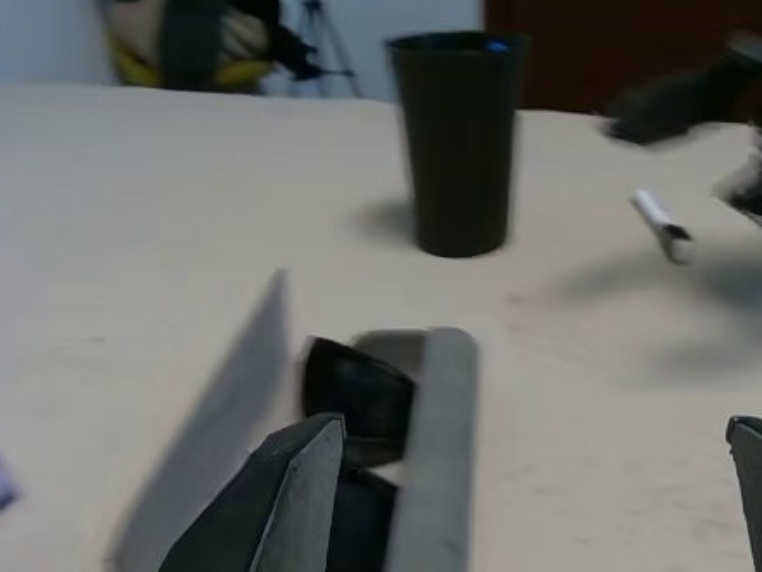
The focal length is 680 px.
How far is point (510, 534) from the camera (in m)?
0.221
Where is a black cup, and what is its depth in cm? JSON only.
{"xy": [458, 80], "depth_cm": 33.7}
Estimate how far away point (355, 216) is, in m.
0.464
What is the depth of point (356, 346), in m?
0.282
